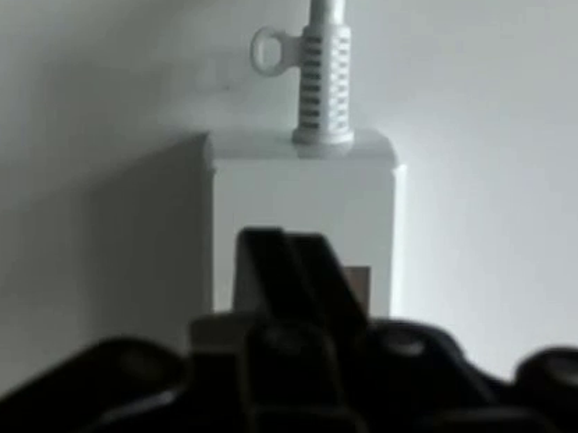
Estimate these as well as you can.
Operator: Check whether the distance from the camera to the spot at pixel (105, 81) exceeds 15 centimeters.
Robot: Yep.
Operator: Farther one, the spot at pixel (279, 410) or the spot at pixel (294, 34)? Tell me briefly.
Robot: The more distant is the spot at pixel (294, 34).
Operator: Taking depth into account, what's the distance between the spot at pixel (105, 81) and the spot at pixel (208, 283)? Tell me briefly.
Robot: I get 6.6 centimeters.
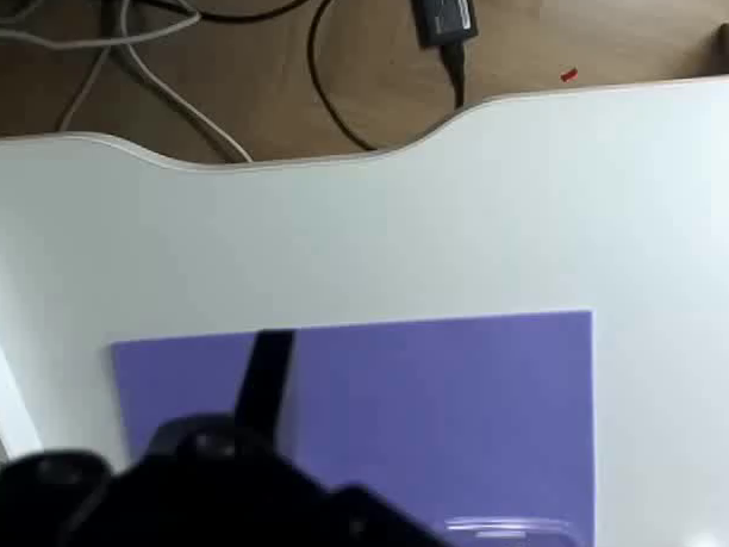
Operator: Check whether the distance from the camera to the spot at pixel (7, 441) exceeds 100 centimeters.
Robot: Nope.
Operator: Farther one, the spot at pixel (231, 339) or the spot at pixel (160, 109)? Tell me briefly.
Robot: The more distant is the spot at pixel (160, 109).
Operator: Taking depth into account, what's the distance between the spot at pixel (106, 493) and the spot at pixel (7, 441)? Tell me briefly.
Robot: I get 52.8 centimeters.
